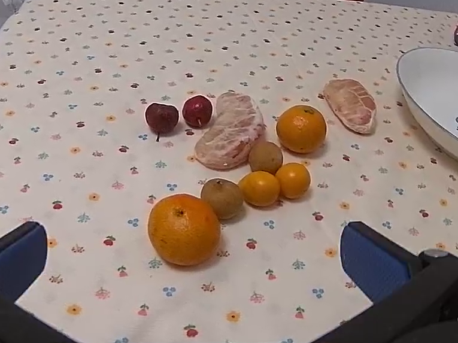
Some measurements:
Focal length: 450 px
Q1. If you edit the photo so the kiwi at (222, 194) and the small orange at (302, 126) trade places, would the kiwi then be on the right or left of the small orange at (302, 126)?
A1. Right.

Q2. Putting the kiwi into the spot the peeled pomelo segment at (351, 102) currently occupies means moving it which way in the image, right or left?
A2. Right.

Q3. The peeled pomelo segment would end up on which side, left or right, if the picture were turned through 180°?
A3. Left.

Q4. If this photo were rotated 180 degrees, which side of the small orange at (302, 126) would the large orange at (182, 223) be on: left or right?
A4. Right.

Q5. Suppose a depth sensor read the peeled pomelo segment as exactly as far away as the large orange at (182, 223), and the reading for the large orange at (182, 223) was accurate. Was the reading for the peeled pomelo segment too high or too low?
A5. Too low.

